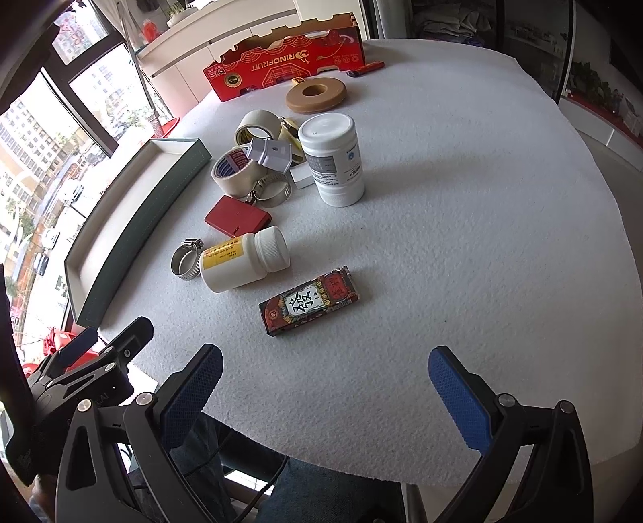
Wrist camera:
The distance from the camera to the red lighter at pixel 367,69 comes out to 0.300 m.
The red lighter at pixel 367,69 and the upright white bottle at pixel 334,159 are 0.308 m apart.
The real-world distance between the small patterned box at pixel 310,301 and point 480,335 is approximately 0.117 m.
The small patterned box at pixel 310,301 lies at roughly 0.162 m from the camera.
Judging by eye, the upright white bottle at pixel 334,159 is 0.151 m from the camera.
